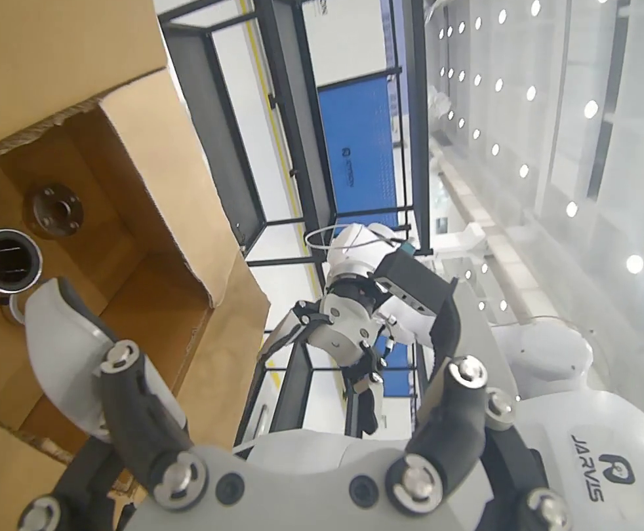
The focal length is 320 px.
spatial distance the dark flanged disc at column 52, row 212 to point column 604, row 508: 0.640 metres
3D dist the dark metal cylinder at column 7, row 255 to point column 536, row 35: 6.336 metres
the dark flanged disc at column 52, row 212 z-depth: 0.314 metres
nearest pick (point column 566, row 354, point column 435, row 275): Point column 435, row 275
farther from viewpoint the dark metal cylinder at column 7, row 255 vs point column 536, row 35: Point column 536, row 35
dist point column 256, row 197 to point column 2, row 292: 1.239 metres
